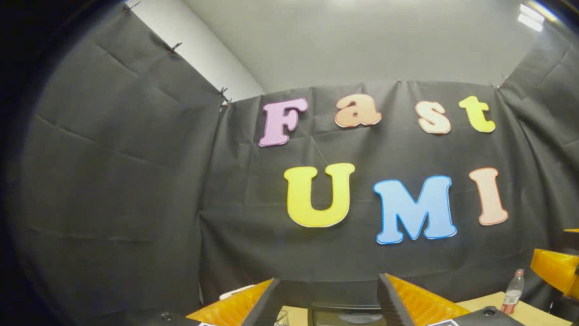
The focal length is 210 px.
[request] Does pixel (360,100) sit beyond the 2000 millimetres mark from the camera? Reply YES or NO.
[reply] NO
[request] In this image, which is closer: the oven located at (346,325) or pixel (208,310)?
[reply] It's pixel (208,310).
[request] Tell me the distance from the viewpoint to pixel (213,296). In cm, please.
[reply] Close to 90.5 centimetres.
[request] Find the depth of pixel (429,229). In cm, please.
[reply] Around 70.8 centimetres.
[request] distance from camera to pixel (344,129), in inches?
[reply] It's 43.4 inches away.
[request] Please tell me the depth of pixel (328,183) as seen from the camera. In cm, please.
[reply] Somewhere near 98.4 centimetres.
